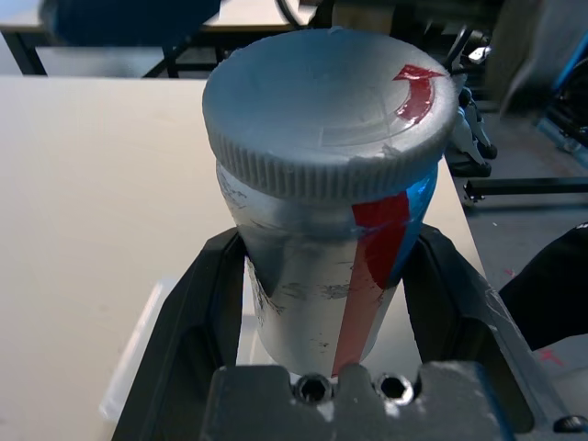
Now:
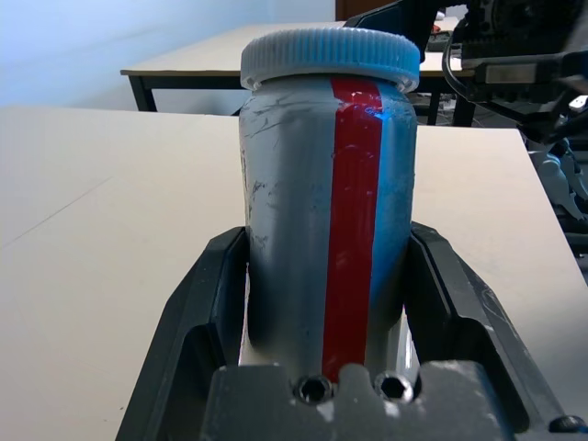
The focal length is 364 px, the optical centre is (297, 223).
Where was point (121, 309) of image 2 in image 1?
[11, 309]
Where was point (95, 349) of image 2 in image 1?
out of view
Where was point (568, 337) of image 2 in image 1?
hidden
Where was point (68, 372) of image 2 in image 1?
out of view
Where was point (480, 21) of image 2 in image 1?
out of view
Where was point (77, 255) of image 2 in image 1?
out of view
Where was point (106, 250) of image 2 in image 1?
out of view
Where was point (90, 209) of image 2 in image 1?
out of view
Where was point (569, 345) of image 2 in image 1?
hidden
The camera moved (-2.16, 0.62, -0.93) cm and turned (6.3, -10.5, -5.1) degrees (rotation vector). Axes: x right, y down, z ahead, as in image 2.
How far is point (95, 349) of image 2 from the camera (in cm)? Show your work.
Same point in image 1: out of view, so can't triangulate
Depth ≈ 28.5 cm
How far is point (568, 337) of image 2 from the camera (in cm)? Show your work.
Same point in image 1: hidden, so can't triangulate
Depth ≈ 28.4 cm
